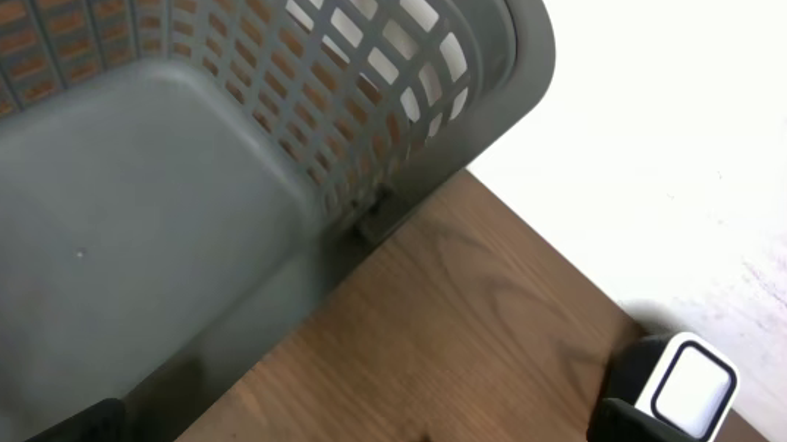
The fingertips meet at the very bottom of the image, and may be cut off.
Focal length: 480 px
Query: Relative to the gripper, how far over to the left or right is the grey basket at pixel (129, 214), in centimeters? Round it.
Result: 18 cm to the left.
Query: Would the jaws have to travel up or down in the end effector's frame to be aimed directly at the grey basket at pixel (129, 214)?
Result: Down.
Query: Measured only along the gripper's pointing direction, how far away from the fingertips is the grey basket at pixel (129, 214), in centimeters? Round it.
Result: 27 cm.
